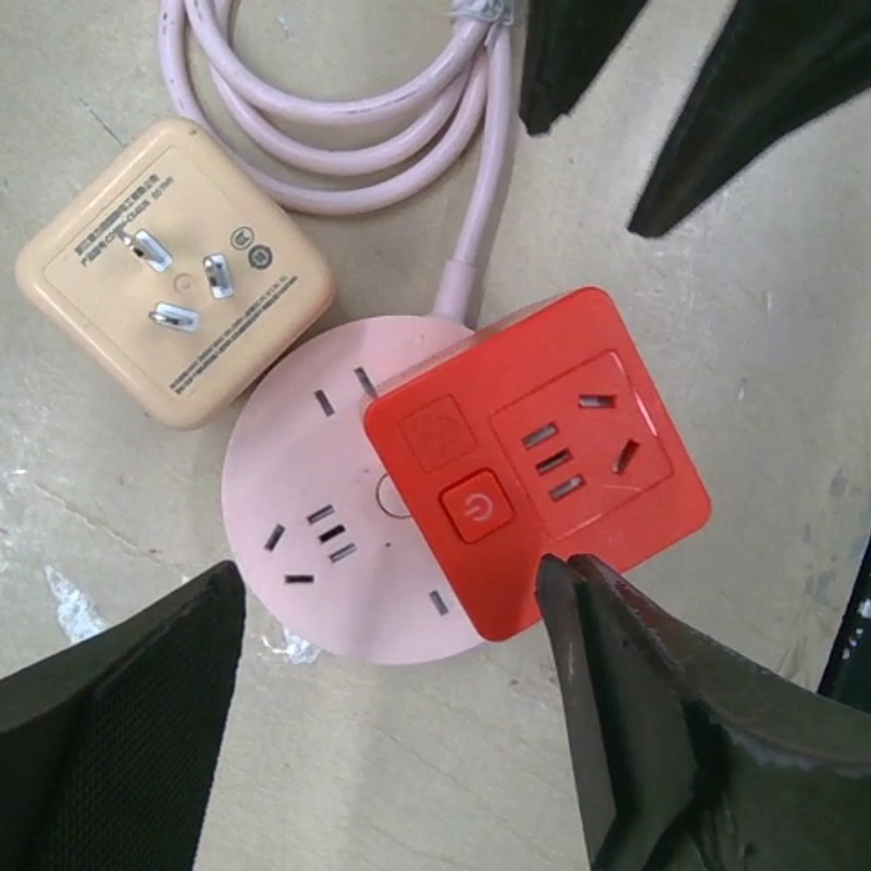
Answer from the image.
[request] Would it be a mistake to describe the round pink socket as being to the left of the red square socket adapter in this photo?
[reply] No.
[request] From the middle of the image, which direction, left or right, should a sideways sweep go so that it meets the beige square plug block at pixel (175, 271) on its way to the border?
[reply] Left.
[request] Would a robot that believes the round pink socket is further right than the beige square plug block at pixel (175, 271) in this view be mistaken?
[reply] No.
